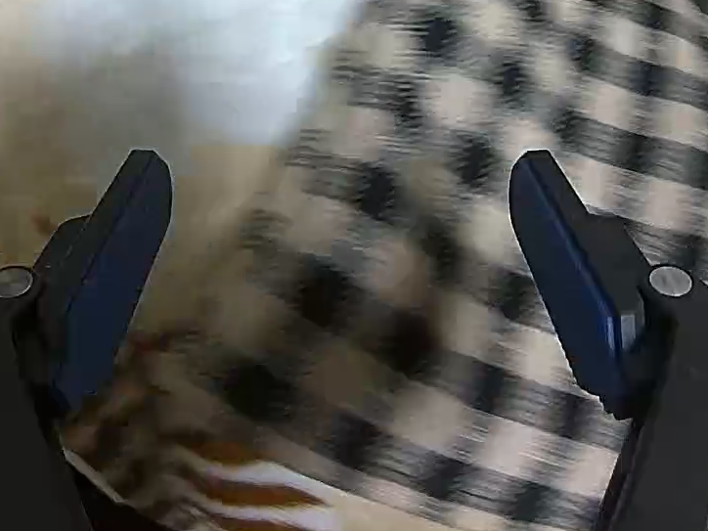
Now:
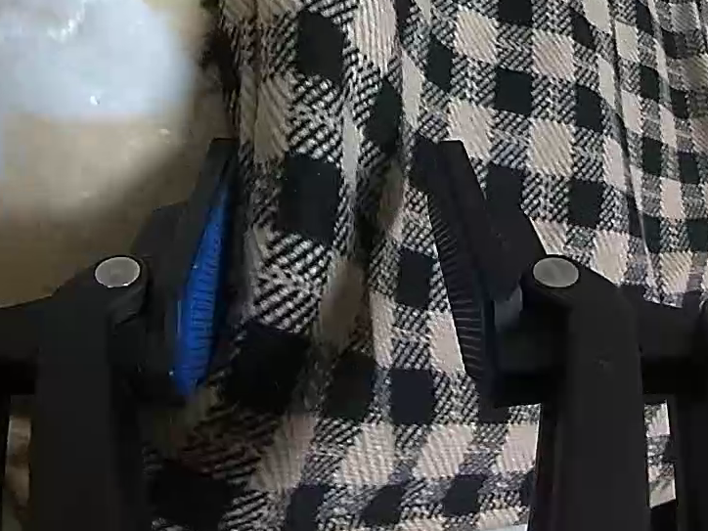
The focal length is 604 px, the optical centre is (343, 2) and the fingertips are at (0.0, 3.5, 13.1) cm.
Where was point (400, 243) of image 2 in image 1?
[495, 262]
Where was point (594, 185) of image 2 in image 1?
[705, 241]
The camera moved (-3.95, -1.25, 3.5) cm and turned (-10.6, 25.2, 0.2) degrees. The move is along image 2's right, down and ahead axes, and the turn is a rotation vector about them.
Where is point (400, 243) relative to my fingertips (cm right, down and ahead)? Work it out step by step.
Match in image 1: (495, 262)
Lens distortion: significant, but it mostly cancels in the depth
Without the rotation = (495, 262) rotated by (10.6, -25.2, -0.2) degrees = (224, 134)
Disparity in x = 224 − 400 = -176 px
Pixels from centre = 224 − 343 = -119 px
Depth = (focal length × move right − pixels from centre × move ahead) ÷ disparity = (604 × (-3.95) − (-119) × 3.5) ÷ (-176) = (-2385.8 − (-416.5)) ÷ (-176) = -1969.3 ÷ (-176) = 11.2 cm
Right of the camera ≈ 1.1 cm
Down from the camera ≈ 4.8 cm
From the fingertips = (right, down, depth) − fingertips = (1.1, 4.8, 11.2) − (0.0, 3.5, 13.1) = (1.1, 1.3, -1.9) cm
Would closing now pinch that exact spot? yes
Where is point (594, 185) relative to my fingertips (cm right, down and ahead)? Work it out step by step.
Match in image 1: (705, 241)
Lens distortion: too large to triangulate
Depth by eye ≈ 15.9 cm
Right of the camera ≈ 7.3 cm
Down from the camera ≈ 5.3 cm
From the fingertips = (right, down, depth) − fingertips = (7.3, 5.3, 15.9) − (0.0, 3.5, 13.1) = (7.3, 1.8, 2.8) cm
Would closing now pinch that exact spot? no
